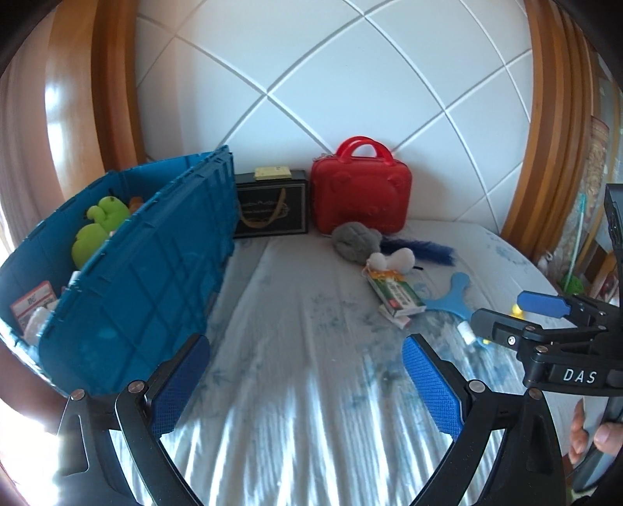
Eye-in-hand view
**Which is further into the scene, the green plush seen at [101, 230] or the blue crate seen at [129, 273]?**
The green plush is further.

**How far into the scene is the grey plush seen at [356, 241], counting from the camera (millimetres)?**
About 612 millimetres.

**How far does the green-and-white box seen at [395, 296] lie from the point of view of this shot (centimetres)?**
Depth: 50.1 centimetres.

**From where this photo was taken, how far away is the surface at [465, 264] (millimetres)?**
640 millimetres from the camera.

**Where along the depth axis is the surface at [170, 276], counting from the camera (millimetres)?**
Depth: 274 millimetres.

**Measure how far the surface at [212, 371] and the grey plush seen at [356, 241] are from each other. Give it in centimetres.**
Close to 45.8 centimetres.

